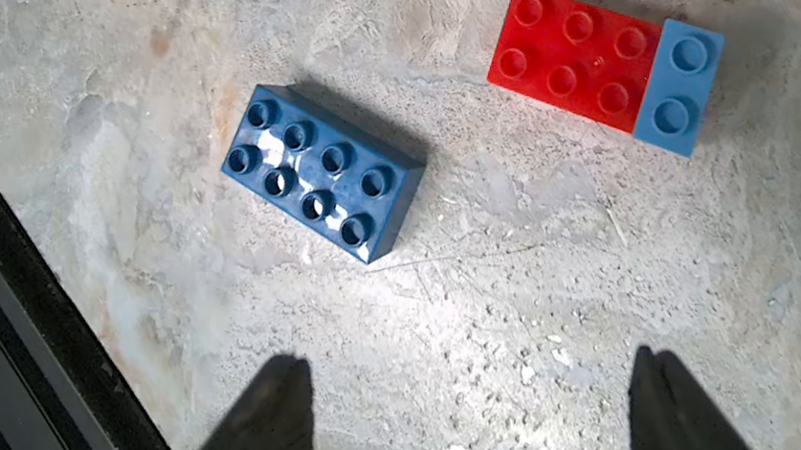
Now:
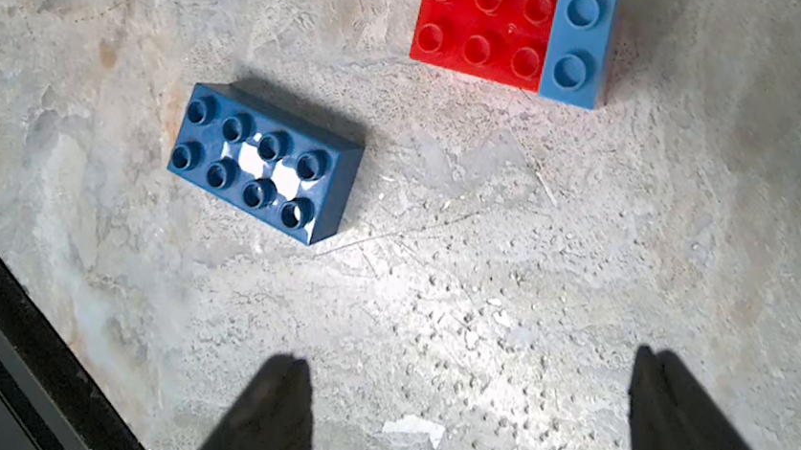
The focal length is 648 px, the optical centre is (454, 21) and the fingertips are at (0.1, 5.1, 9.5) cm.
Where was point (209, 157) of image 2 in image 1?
[266, 162]
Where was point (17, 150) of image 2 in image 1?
[57, 133]
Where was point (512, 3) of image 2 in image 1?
[602, 36]
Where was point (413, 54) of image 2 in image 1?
[491, 77]
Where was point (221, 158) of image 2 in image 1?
[279, 165]
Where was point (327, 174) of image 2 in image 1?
[392, 192]
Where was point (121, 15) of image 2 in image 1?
[175, 4]
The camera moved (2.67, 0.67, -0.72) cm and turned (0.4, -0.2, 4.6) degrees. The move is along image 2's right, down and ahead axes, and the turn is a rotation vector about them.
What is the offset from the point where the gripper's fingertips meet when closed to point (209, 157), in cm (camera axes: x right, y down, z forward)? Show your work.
Same point in image 1: (266, 162)
Lens distortion: small
Without the rotation = (266, 162) rotated by (-0.4, 0.2, -4.6) degrees = (280, 181)
Disparity in x = 280 - 209 = 71 px
Pixels from centre = 280 - 454 = -174 px
Depth = (focal length * move right - pixels from centre * move ahead) / disparity = (648 * 2.67 - (-174) * (-0.72)) / 71 = (1730.16 - 125.28) / 71 = 1604.88 / 71 = 22.6 cm
Right of the camera ~ -8.5 cm
Down from the camera ~ 4.4 cm
From the fingertips = (right, down, depth) - fingertips = (-8.5, 4.4, 22.6) - (0.1, 5.1, 9.5) = (-8.6, -0.7, 13.1) cm
Between the fingers? no
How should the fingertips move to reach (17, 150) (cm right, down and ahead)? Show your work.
Same point in image 1: (57, 133)
Lens distortion: small
Without the rotation = (57, 133) rotated by (-0.4, 0.2, -4.6) degrees = (70, 169)
Disparity in x = 70 - 17 = 53 px
Pixels from centre = 70 - 454 = -384 px
Depth = (focal length * move right - pixels from centre * move ahead) / disparity = (648 * 2.67 - (-384) * (-0.72)) / 53 = (1730.16 - 276.48) / 53 = 1453.68 / 53 = 27.4 cm
Right of the camera ~ -18.6 cm
Down from the camera ~ 5.1 cm
From the fingertips = (right, down, depth) - fingertips = (-18.6, 5.1, 27.4) - (0.1, 5.1, 9.5) = (-18.7, 0.0, 17.9) cm
Between the fingers? no
